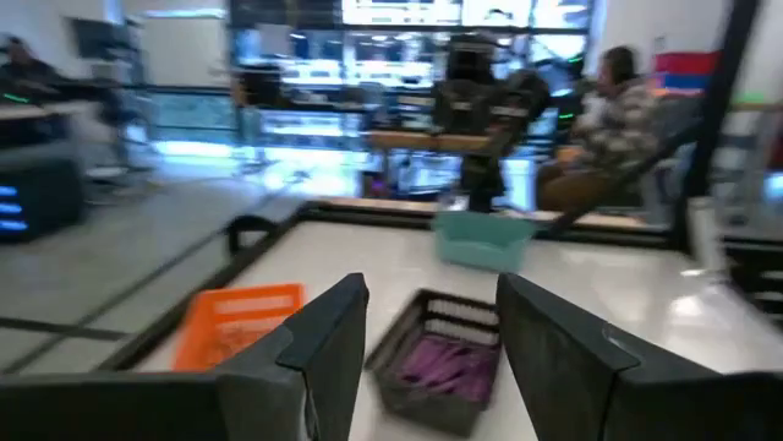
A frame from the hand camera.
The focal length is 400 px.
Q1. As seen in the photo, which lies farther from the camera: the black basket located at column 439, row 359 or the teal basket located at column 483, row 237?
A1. The teal basket lies farther out.

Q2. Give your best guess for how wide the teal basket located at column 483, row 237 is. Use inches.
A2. Around 5.9in across.

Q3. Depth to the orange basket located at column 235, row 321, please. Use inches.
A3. Somewhere near 18.1in.

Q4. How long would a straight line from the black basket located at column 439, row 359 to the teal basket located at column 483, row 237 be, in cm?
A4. roughly 33.9cm

